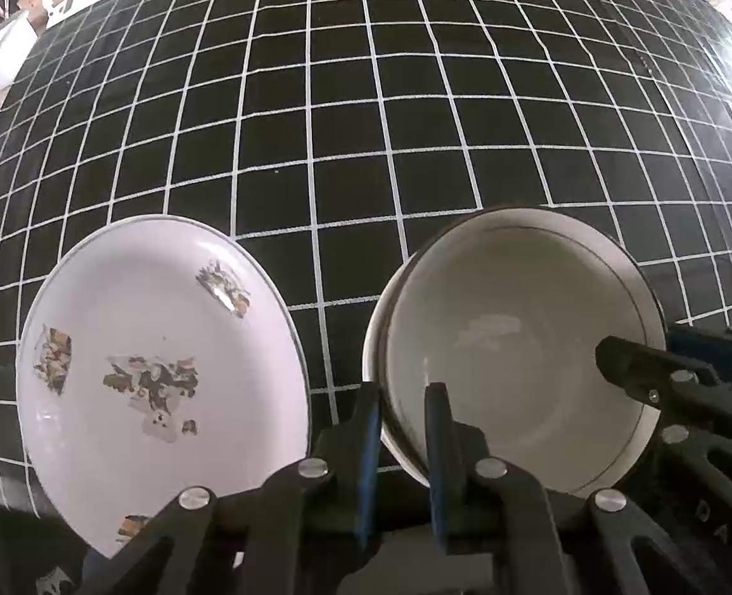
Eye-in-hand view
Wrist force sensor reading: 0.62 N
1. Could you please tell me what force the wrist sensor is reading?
0.62 N
2. What depth would a depth sensor at the camera report for pixel (459,294)? Reply in plain English.
Close to 5 in.
3. Estimate how far from the lens the white grid at (373,107) is. Reply in plain English.
Roughly 9 in.
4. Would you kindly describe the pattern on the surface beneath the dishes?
It is black with a grid of white lines.
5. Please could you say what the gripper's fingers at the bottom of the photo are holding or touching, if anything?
The fingers are on either side of the left rim of the pale round dish on the right.
6. Give the depth of the white bowl at (513,348) relative to the camera. Reply in plain English.
Depth: 5 in.
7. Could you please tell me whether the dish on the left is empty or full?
It is empty.
8. Given 10 in, is pixel (228,342) nearer the camera than that?
yes
